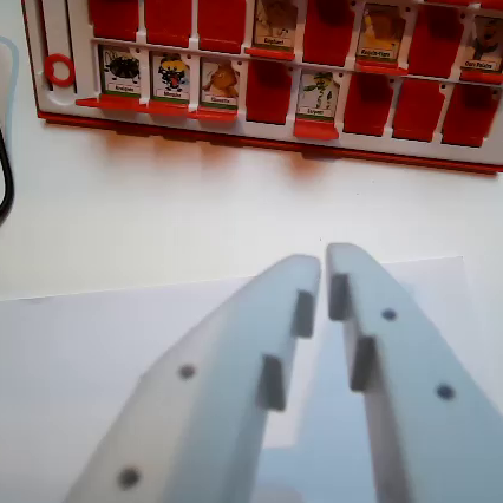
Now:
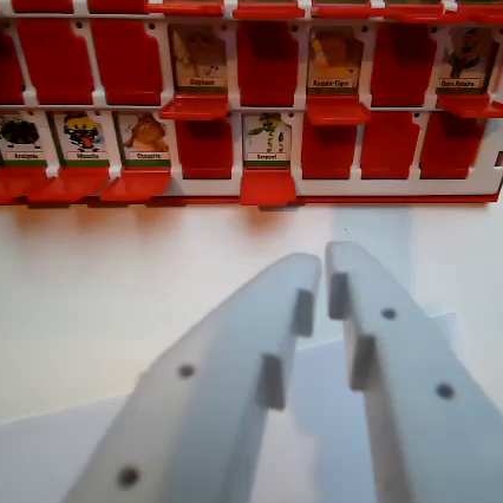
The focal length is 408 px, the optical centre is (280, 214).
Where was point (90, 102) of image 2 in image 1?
[186, 45]
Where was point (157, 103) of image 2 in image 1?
[238, 51]
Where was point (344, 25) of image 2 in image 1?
[392, 4]
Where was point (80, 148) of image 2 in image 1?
[168, 87]
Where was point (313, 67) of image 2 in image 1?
[363, 38]
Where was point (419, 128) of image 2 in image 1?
[444, 97]
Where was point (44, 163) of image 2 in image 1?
[138, 95]
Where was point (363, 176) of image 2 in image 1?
[393, 135]
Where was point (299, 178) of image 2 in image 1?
[340, 131]
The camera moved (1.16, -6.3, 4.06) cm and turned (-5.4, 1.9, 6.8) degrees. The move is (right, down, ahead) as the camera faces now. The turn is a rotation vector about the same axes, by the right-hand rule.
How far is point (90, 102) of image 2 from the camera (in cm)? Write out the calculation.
In image 1: (186, 45)
Lens distortion: small
Without the rotation = (186, 45) rotated by (5.4, -1.9, -6.8) degrees = (144, 10)
Shift in y = 10 - 102 = -92 px
Pixels from centre = 10 - 214 = -204 px
Depth = (focal length * move down - pixels from centre * move ahead) / shift = (408 * (-6.3) - (-204) * 4.06) / (-92) = (-2570.4 - (-828.24)) / (-92) = -1742.16 / (-92) = 18.9 cm
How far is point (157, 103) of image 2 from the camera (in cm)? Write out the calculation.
In image 1: (238, 51)
Lens distortion: small
Without the rotation = (238, 51) rotated by (5.4, -1.9, -6.8) degrees = (200, 11)
Shift in y = 11 - 103 = -92 px
Pixels from centre = 11 - 214 = -203 px
Depth = (focal length * move down - pixels from centre * move ahead) / shift = (408 * (-6.3) - (-203) * 4.06) / (-92) = (-2570.4 - (-824.18)) / (-92) = -1746.22 / (-92) = 19.0 cm
